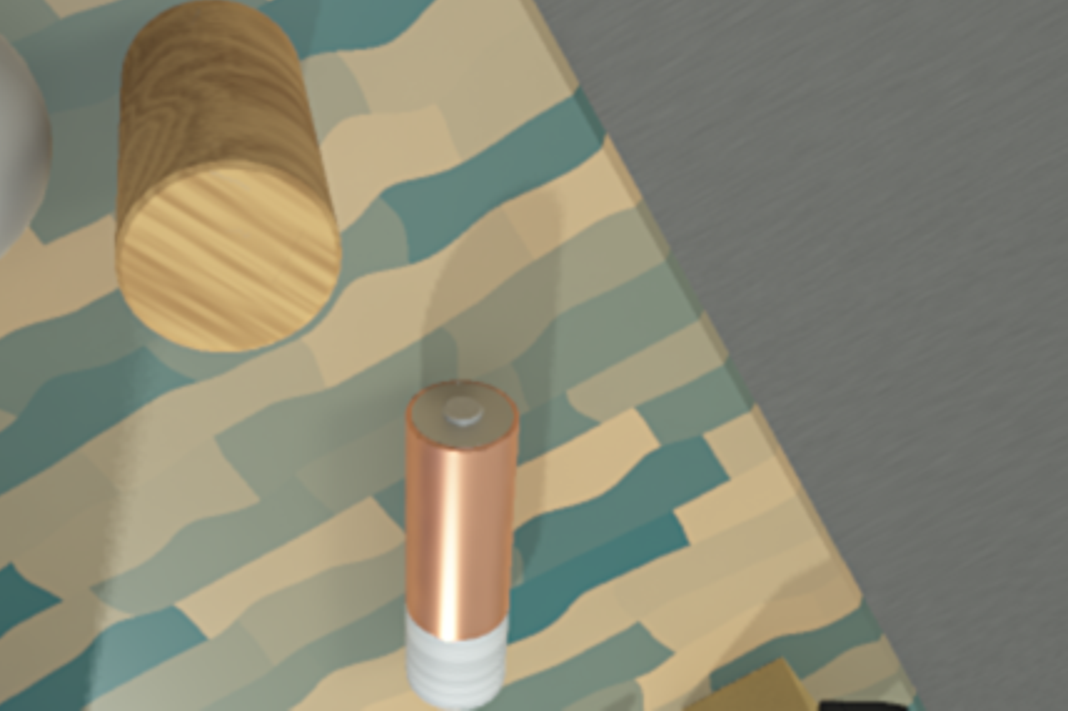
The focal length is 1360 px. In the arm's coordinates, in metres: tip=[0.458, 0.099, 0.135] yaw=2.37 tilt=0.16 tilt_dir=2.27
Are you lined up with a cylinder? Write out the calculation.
Cylinder: at (220, 183)
Going straight down, the gripper lands at: (287, 212)
Offset right in the picture ≈ -0.012 m
Offset up in the picture ≈ 0.037 m
Picture right, in the arm's axes = (cos(yaw), sin(yaw)) = (cos(2.37), sin(2.37)) = (-0.717, 0.697)
Picture up, in the arm's axes = (-sin(yaw), cos(yaw)) = (-0.697, -0.717)
Move = offset right × picture right + offset up × picture up = -0.012 × (-0.717, 0.697) + 0.037 × (-0.697, -0.717) = (-0.017, -0.035) m
Target = tip + move = (0.458, 0.099) + (-0.017, -0.035) = (0.441, 0.064) m
Distance to move = √((-0.017)² + (-0.035)²) = 0.039 m
Lined up (within 0.02 m)? 0.039 ≥ 0.02, so no
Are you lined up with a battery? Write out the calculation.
Battery: at (460, 540)
Going straight down, the gripper lands at: (287, 212)
Offset right in the picture ≈ 0.030 m
Offset up in the picture ≈ -0.061 m
Picture right, in the arm's axes = (cos(yaw), sin(yaw)) = (cos(2.37), sin(2.37)) = (-0.717, 0.697)
Picture up, in the arm's axes = (-sin(yaw), cos(yaw)) = (-0.697, -0.717)
Move = offset right × picture right + offset up × picture up = 0.030 × (-0.717, 0.697) + (-0.061) × (-0.697, -0.717) = (0.021, 0.065) m
Target = tip + move = (0.458, 0.099) + (0.021, 0.065) = (0.479, 0.164) m
Distance to move = √(0.021² + 0.065²) = 0.068 m
Lined up (within 0.02 m)? 0.068 ≥ 0.02, so no
